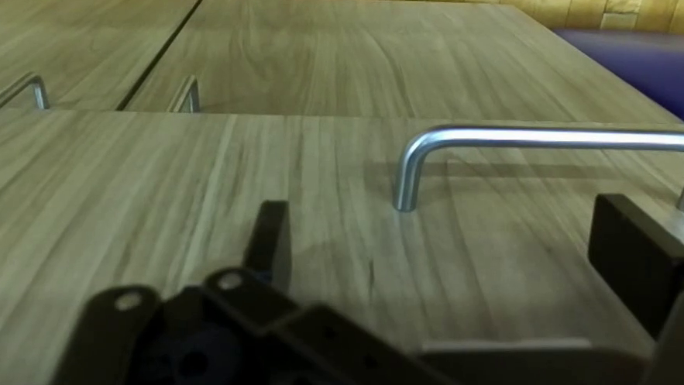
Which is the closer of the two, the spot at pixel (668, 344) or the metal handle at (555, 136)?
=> the spot at pixel (668, 344)
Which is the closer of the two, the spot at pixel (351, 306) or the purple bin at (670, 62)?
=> the spot at pixel (351, 306)
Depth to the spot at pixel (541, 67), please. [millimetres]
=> approximately 583mm
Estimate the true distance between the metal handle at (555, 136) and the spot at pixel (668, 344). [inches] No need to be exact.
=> approximately 5in
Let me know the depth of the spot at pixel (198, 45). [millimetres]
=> approximately 574mm
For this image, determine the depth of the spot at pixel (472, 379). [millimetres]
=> approximately 93mm
